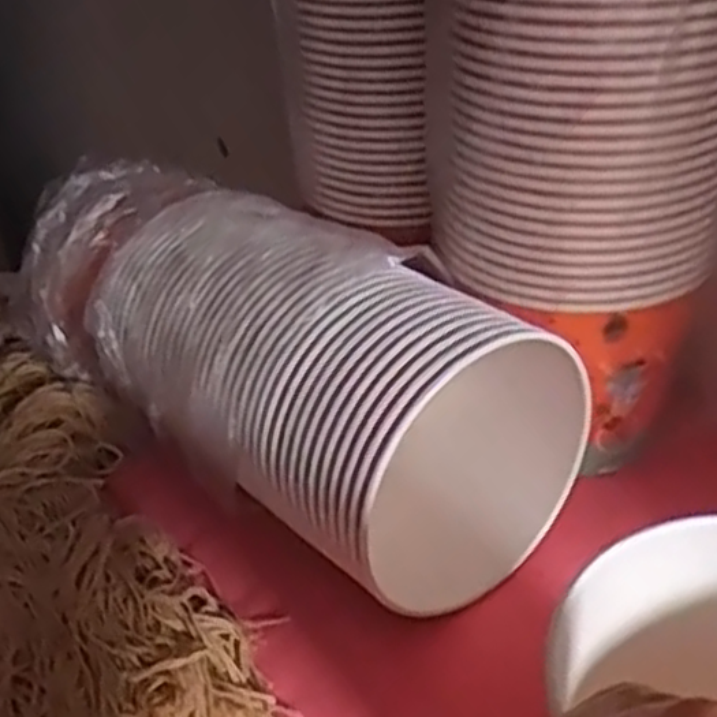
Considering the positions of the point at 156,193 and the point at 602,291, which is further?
the point at 156,193

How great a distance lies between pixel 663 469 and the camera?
650 mm

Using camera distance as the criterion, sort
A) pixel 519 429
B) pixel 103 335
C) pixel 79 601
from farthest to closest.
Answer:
1. pixel 103 335
2. pixel 519 429
3. pixel 79 601

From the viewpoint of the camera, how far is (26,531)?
0.530 metres

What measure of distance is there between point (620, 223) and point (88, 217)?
1.187 ft

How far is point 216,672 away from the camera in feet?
1.595

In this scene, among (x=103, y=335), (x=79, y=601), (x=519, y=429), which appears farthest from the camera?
(x=103, y=335)

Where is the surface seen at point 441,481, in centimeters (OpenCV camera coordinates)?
(4.8, 7.1, 56.3)

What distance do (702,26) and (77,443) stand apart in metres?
0.428

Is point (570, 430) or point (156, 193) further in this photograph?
point (156, 193)

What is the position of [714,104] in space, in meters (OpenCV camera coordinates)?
(0.182, -0.130, 0.508)

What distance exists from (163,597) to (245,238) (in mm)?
218

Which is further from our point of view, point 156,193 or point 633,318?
point 156,193

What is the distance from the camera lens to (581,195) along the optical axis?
0.512 meters

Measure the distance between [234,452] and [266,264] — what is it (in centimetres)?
11.4

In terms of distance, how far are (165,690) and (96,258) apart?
0.307 metres

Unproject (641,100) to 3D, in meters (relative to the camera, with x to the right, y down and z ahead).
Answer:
(0.137, -0.126, 0.481)

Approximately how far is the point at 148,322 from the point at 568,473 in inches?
10.62

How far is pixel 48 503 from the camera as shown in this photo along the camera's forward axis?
544 mm

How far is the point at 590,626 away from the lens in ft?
1.281

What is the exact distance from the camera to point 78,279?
65.3cm

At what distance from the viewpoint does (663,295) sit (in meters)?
0.559

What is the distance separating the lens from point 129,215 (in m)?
0.659
